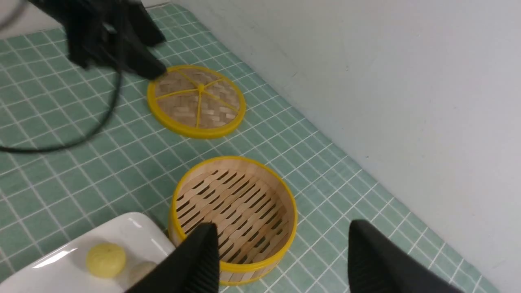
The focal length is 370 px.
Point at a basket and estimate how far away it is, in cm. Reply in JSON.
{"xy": [232, 193], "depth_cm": 70.5}
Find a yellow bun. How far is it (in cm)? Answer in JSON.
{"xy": [106, 255], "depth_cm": 54.6}
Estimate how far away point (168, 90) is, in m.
0.850
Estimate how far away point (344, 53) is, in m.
0.811
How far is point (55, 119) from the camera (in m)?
0.742
